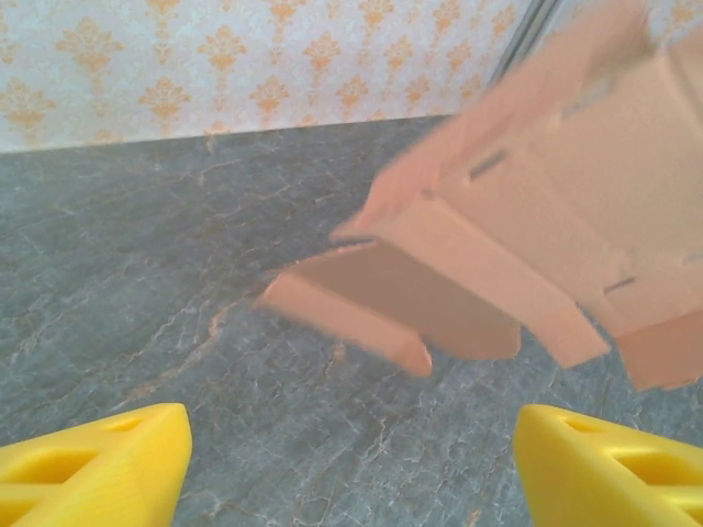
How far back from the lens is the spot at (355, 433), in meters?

That's 0.350 m.

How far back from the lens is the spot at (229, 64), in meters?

That's 0.535 m.

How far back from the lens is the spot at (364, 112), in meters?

That's 0.722 m.

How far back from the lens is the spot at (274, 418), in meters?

That's 0.339 m.

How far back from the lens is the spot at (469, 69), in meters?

That's 0.790 m.

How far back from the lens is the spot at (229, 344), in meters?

That's 0.371 m.

